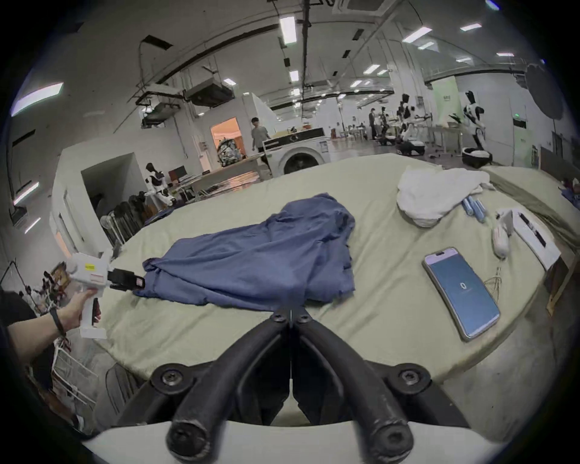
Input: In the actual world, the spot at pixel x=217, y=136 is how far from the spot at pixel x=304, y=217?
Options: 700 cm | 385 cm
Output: 700 cm
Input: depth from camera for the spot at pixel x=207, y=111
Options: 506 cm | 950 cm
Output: 506 cm
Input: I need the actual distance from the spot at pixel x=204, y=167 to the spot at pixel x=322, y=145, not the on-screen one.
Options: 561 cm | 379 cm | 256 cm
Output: 561 cm
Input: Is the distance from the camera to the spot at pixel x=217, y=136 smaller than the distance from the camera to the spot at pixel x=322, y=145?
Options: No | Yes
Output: No
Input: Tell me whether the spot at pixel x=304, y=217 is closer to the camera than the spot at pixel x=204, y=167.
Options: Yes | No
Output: Yes
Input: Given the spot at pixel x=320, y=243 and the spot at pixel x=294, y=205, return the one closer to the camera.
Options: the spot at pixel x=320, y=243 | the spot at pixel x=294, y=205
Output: the spot at pixel x=320, y=243
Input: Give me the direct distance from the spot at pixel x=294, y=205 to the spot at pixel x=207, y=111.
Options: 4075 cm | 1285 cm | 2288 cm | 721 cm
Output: 721 cm
